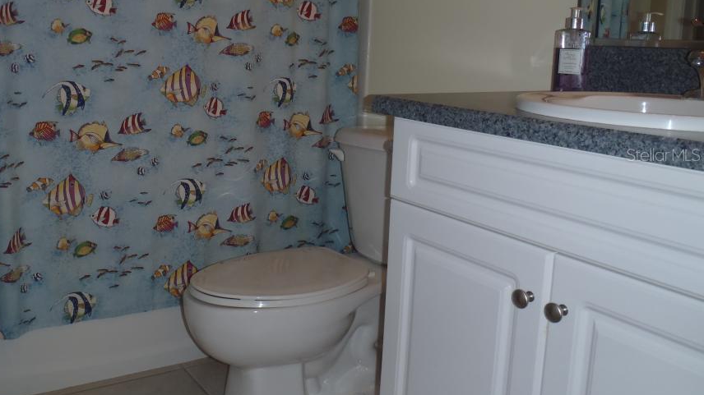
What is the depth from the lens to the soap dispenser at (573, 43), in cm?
139.9
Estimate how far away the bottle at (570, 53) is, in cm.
139.9
